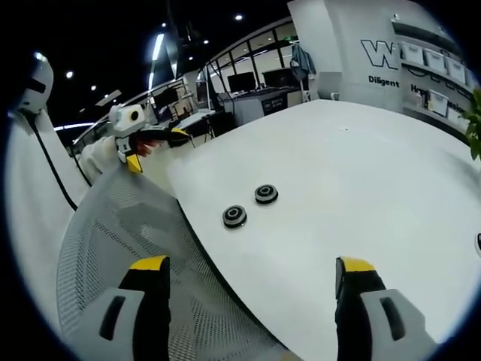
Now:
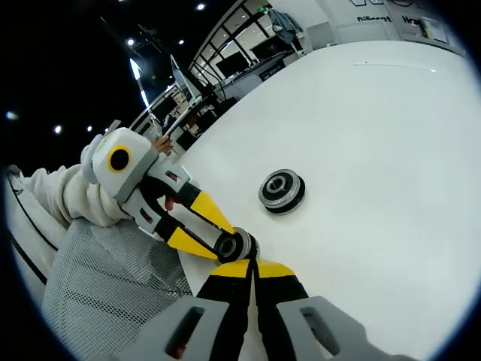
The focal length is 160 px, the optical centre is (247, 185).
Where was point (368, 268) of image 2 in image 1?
[301, 231]
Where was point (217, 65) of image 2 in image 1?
[228, 77]
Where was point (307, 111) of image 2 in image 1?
[290, 156]
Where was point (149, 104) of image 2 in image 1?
[152, 88]
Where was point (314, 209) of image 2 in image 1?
[280, 206]
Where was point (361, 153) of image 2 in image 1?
[310, 187]
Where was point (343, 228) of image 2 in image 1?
[291, 215]
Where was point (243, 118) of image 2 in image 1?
[245, 143]
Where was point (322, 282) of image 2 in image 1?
[279, 234]
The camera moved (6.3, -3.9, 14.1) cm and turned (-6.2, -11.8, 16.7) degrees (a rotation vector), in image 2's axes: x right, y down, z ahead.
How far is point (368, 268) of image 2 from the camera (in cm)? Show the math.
In image 1: (301, 231)
Lens distortion: too large to triangulate
Depth ≈ 7.1 cm
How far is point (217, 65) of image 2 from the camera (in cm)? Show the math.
In image 1: (228, 77)
Lens distortion: too large to triangulate
Depth ≈ 206.7 cm
